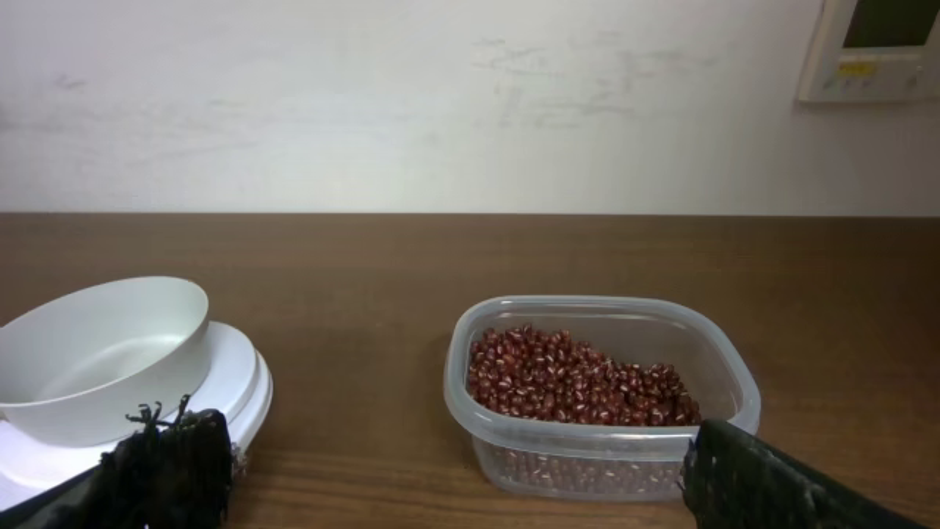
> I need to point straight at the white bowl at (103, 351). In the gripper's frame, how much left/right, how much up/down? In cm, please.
Left 25cm; down 12cm
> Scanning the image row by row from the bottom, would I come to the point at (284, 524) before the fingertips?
Yes
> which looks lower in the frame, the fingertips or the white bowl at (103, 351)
The fingertips
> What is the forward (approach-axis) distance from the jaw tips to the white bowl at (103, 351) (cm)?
About 20cm
